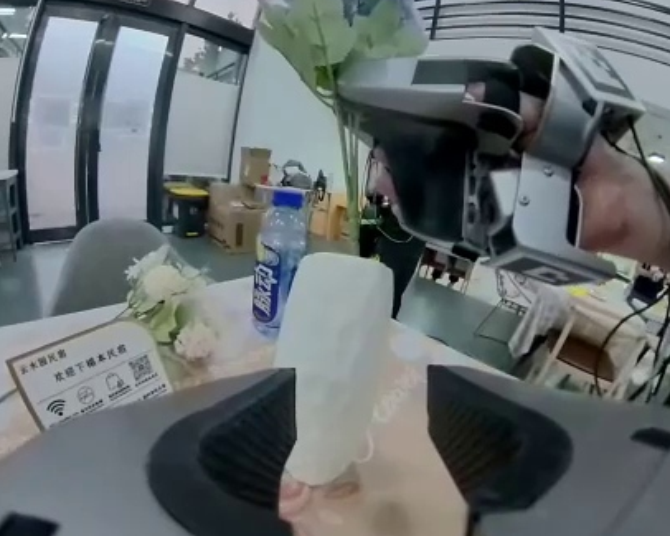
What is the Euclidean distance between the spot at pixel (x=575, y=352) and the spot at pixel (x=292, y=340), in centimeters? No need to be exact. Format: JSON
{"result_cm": 145}
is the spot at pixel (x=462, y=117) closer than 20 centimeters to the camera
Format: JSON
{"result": true}
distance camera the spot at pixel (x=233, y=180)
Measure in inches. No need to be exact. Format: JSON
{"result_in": 129}
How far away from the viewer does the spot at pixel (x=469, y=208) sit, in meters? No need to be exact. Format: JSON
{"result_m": 0.14}
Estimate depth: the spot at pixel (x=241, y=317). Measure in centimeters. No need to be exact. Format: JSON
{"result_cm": 40}
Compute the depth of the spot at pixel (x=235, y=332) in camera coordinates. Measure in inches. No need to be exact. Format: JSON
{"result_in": 14}
